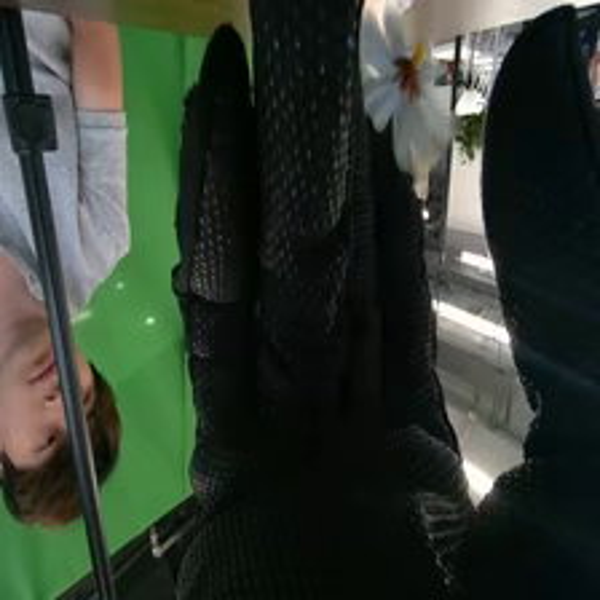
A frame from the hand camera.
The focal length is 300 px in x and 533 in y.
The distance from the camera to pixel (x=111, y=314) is 936 mm.
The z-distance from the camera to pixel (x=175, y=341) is 1094 mm.
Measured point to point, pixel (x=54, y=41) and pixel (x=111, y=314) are 484 mm apart.
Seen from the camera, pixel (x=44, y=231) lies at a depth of 350 mm.
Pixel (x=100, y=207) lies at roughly 647 mm from the camera.
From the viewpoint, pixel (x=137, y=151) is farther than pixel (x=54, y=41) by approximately 342 mm.
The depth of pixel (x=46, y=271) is 353 mm.
